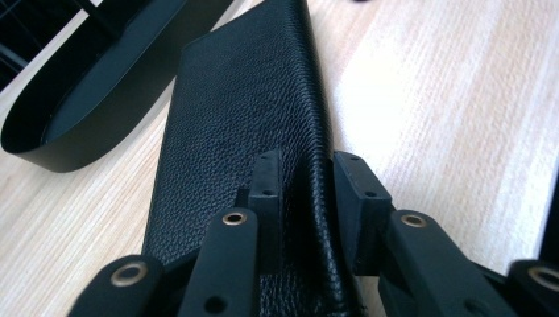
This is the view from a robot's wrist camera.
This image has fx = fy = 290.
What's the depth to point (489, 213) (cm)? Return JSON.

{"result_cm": 9.7}

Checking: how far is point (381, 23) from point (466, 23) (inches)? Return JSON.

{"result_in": 1.6}

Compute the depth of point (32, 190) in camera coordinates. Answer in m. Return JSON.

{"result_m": 0.233}

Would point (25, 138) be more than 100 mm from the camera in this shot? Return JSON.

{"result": true}

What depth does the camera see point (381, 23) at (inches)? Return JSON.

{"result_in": 6.4}

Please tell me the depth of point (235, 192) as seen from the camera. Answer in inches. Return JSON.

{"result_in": 4.4}

